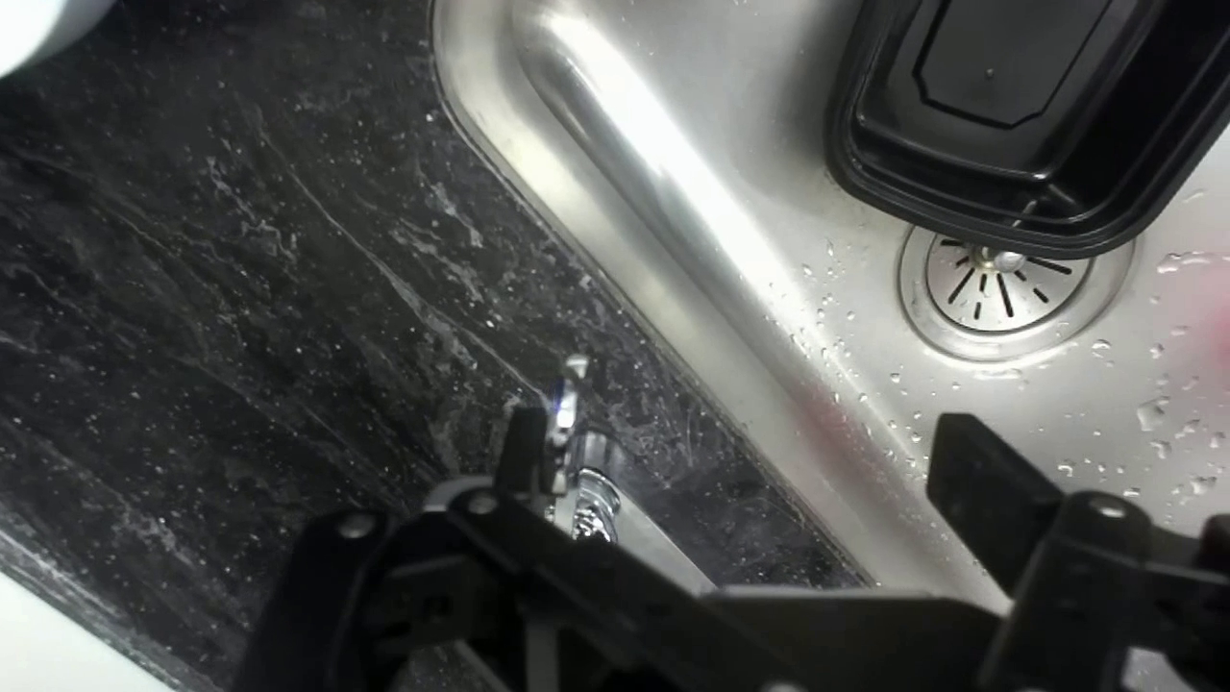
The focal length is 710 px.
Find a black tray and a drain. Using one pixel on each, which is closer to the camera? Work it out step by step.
Black tray: at (1031, 111), depth: about 32.4 cm
Drain: at (996, 304), depth: about 37.6 cm
Comparison: 32.4 < 37.6
Answer: black tray
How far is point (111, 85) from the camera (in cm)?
22.1
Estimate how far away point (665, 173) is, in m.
0.334
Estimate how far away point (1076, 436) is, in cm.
40.2
